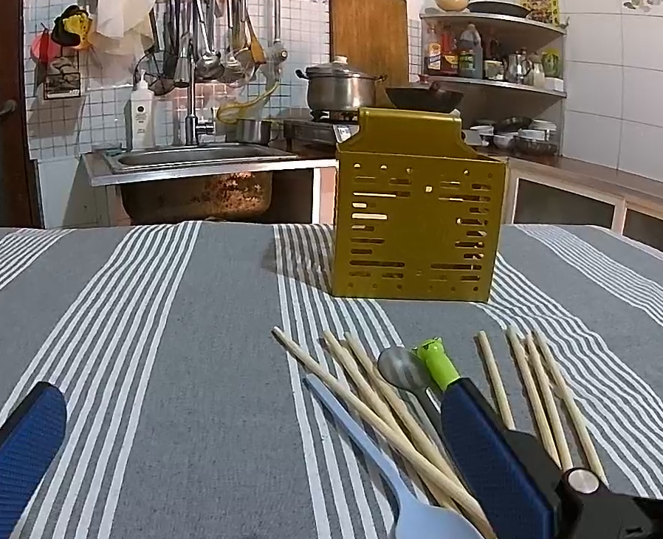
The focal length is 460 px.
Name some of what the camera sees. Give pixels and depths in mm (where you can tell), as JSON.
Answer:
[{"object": "light blue spoon", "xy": [436, 534], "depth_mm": 173}, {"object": "yellow slotted utensil holder", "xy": [418, 224], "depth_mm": 393}, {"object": "green-handled utensil", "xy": [440, 368], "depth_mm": 288}, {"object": "sink", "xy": [200, 158]}, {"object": "metal spoon", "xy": [399, 368], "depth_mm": 284}]

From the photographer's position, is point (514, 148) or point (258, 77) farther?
point (514, 148)

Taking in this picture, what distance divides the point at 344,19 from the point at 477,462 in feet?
6.610

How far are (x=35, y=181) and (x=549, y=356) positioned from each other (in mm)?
1629

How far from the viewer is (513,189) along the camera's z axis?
5.722 ft

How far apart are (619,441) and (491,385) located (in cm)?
9.9

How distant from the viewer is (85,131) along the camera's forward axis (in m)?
1.388

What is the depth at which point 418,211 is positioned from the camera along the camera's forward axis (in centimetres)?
38.9

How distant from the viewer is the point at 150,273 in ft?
1.379

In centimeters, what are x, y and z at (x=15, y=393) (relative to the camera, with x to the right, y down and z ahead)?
(-19.1, 8.0, 22.6)

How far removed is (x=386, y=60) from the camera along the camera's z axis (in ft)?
6.377

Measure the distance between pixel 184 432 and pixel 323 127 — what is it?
1.305m

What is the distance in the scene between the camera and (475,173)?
37.9 cm

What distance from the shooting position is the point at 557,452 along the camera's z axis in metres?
0.222

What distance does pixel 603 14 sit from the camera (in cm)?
163.8

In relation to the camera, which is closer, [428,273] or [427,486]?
[427,486]

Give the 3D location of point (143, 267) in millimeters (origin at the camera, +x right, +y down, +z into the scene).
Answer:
(-188, -1, 431)

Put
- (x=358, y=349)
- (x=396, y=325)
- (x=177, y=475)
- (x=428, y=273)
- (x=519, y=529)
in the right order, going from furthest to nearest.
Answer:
(x=428, y=273)
(x=396, y=325)
(x=358, y=349)
(x=177, y=475)
(x=519, y=529)
